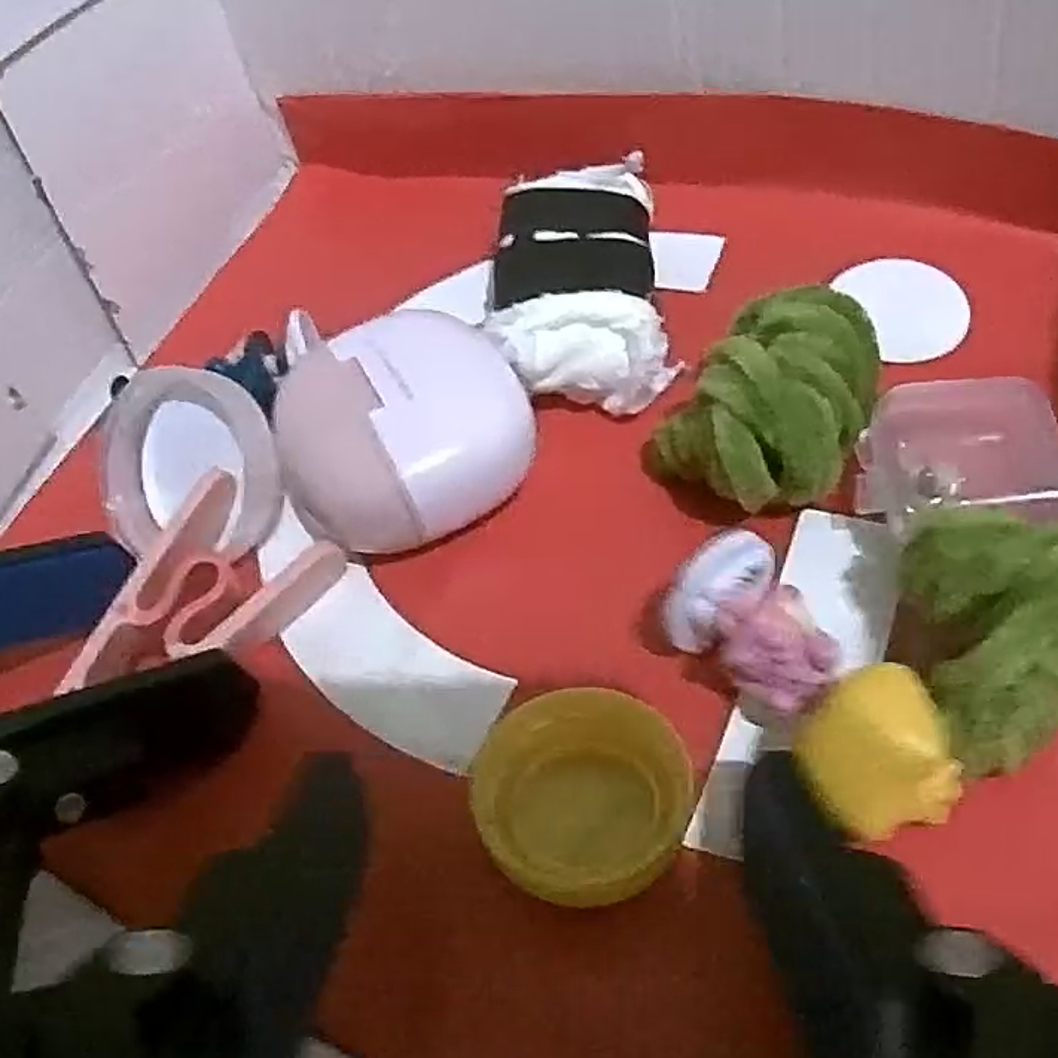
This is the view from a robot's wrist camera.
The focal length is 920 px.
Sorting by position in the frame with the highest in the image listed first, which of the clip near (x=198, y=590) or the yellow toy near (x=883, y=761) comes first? the clip
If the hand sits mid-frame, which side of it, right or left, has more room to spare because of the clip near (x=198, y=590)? right
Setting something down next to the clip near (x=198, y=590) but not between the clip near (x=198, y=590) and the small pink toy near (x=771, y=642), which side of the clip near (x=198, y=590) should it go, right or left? left
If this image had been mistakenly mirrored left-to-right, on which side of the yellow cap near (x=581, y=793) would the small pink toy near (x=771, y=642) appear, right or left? left
